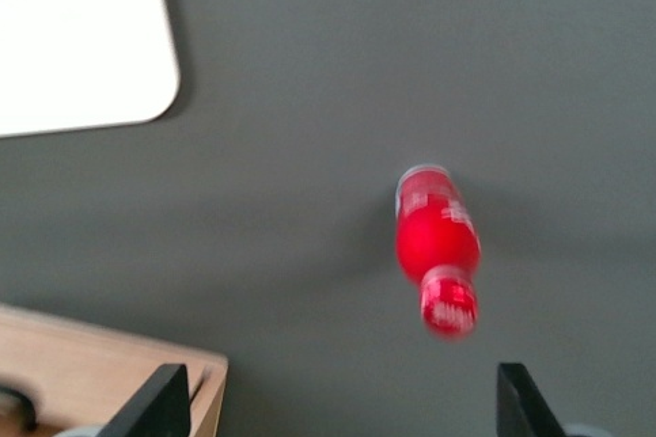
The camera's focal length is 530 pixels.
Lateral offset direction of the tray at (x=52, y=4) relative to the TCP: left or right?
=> Left!
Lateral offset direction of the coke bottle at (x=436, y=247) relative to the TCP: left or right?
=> Right!
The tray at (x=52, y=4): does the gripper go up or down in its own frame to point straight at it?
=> It's up.
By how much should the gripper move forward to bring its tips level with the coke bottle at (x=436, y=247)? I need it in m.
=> Something like 0.128 m.
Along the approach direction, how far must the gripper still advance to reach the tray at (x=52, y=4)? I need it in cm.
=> I'd say 24.7 cm.
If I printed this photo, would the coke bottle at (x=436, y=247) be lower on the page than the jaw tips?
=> No.
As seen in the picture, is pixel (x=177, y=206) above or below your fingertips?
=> Pixel (x=177, y=206) appears above the fingertips in the picture.
